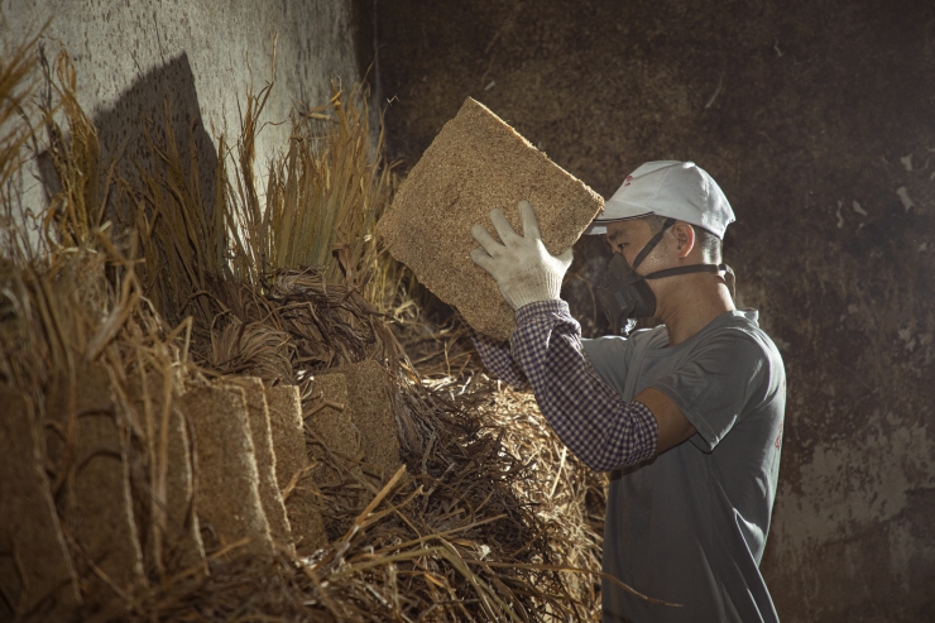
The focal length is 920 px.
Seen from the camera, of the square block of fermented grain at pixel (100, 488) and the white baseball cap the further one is the white baseball cap.
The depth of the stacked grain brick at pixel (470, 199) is 1.42 metres.
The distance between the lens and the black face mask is 1.58 metres.
